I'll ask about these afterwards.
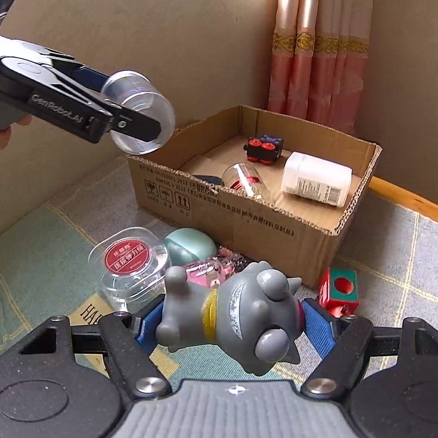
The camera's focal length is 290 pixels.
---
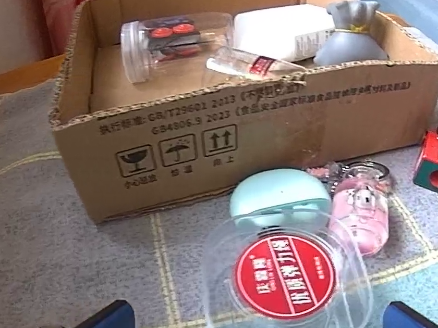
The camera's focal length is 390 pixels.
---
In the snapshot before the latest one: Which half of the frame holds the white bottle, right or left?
right

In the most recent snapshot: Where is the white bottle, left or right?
right

